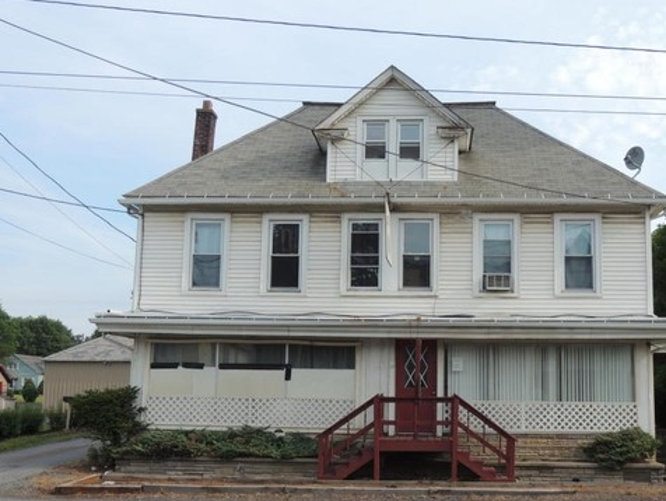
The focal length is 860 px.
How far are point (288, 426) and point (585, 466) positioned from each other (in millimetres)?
6138

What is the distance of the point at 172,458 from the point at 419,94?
9.65 metres

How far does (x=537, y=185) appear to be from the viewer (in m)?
18.9

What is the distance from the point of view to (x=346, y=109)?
19726 mm

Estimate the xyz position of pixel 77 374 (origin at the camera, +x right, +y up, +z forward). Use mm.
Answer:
(-12623, -6140, 42848)

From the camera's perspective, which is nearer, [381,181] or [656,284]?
[381,181]

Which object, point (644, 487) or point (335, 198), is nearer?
point (644, 487)

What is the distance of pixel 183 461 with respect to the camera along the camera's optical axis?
1723cm

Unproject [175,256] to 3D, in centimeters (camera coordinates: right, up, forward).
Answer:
(-349, -14, 1924)

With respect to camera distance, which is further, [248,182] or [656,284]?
[656,284]

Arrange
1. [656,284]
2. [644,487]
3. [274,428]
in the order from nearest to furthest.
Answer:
[644,487]
[274,428]
[656,284]

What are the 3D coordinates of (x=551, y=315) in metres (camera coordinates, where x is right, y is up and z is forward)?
(4.68, -1.39, 18.04)

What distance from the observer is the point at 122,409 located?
700 inches

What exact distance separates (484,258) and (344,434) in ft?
15.9

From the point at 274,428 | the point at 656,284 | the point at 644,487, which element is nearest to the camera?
the point at 644,487

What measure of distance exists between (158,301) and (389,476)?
6.44m

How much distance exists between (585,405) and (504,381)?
1.72 m

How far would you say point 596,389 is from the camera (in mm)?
17496

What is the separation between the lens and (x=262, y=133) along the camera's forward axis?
22109 mm

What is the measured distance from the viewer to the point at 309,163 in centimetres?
2057

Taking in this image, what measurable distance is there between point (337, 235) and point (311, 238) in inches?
23.3

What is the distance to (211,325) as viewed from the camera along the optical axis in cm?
1766

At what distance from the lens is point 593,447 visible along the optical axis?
16792 mm
